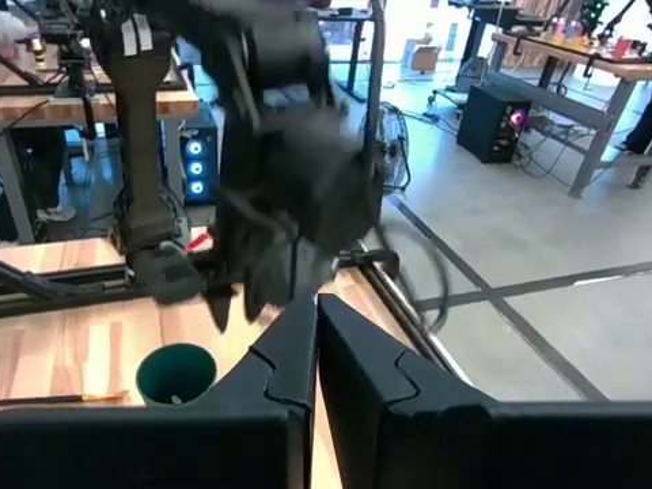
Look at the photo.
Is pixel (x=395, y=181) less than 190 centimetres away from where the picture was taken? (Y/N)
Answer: N
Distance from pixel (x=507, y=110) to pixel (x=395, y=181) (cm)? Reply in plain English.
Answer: Pixel (x=507, y=110) lies at a distance from pixel (x=395, y=181) of about 113.0 centimetres.
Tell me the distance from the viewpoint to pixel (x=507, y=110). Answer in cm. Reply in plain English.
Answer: Measured from the camera, pixel (x=507, y=110) is 340.6 centimetres away.
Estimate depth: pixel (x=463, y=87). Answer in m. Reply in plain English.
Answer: Measured from the camera, pixel (x=463, y=87) is 4.659 metres away.
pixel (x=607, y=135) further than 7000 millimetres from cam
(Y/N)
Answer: N
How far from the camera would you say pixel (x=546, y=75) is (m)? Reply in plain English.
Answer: The camera sees pixel (x=546, y=75) at a depth of 3.558 metres.
